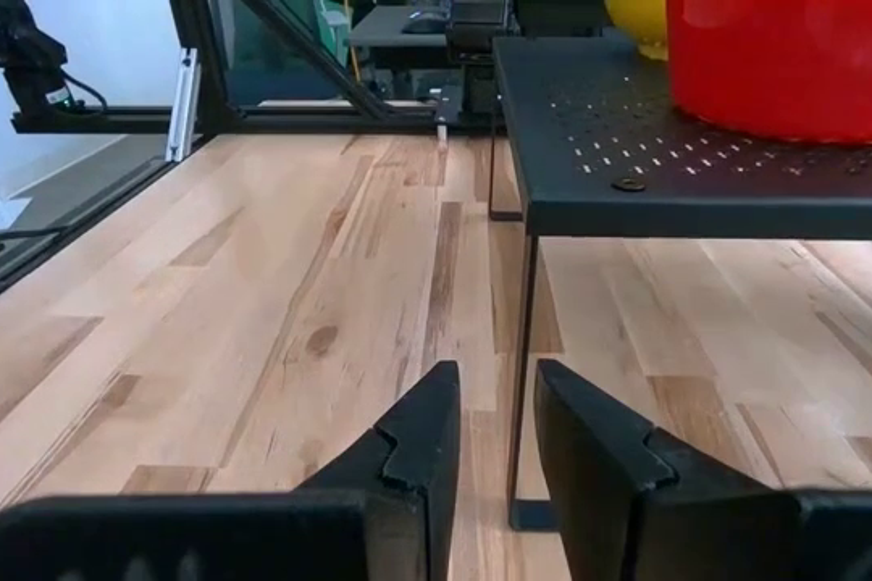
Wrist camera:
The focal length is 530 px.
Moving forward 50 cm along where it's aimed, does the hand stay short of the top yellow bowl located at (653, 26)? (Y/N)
N
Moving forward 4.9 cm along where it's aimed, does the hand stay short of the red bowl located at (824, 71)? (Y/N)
Y
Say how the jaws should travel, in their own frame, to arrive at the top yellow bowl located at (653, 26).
right: 112 mm / up: 96 mm / forward: 258 mm
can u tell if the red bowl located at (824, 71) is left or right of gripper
right
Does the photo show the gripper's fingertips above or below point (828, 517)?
above
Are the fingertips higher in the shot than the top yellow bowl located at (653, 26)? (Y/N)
N
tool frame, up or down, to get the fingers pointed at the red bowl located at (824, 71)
up
